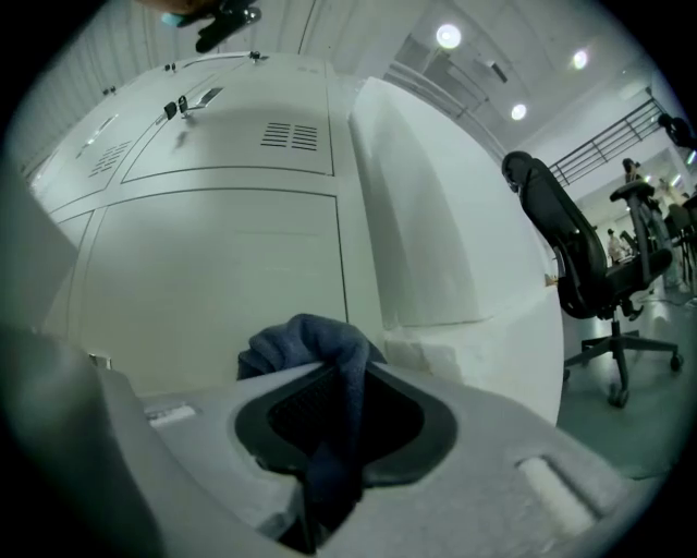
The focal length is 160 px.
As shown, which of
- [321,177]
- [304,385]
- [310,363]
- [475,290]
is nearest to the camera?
[304,385]

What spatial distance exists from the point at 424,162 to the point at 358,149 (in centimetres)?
10.9

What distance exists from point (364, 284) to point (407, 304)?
5.1 centimetres

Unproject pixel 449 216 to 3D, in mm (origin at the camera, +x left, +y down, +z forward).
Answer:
(-96, -60, 139)

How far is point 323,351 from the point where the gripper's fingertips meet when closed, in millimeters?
12

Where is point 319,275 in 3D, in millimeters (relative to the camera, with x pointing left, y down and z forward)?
(25, -3, 132)

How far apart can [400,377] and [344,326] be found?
4.9 centimetres

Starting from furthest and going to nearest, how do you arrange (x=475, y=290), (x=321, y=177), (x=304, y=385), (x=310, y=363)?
1. (x=321, y=177)
2. (x=475, y=290)
3. (x=310, y=363)
4. (x=304, y=385)

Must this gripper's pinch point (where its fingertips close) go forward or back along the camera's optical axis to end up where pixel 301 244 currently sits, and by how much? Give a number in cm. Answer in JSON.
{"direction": "forward", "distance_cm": 2.7}

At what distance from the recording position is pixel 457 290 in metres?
0.13

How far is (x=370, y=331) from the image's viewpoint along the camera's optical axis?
0.13 m

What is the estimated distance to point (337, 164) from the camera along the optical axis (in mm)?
176

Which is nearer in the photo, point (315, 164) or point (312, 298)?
point (312, 298)

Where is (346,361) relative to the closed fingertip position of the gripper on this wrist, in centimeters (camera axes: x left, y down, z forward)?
(-0.5, -0.1, -0.9)

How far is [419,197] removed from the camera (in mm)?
160

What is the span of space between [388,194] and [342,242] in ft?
0.32

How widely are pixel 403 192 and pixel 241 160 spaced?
0.18 m

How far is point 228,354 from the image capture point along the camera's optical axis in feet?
0.30

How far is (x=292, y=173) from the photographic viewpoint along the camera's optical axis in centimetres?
15.0

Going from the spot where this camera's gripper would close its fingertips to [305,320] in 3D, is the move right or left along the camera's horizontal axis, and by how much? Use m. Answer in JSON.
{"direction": "left", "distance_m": 0.025}

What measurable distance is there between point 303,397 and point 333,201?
0.535 ft

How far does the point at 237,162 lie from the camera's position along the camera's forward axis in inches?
5.19

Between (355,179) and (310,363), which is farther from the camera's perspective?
(355,179)

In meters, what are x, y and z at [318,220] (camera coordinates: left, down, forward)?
(0.029, -0.053, 0.145)

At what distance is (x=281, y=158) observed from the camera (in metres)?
0.15

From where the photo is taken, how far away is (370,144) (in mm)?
215

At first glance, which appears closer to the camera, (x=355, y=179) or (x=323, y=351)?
(x=323, y=351)
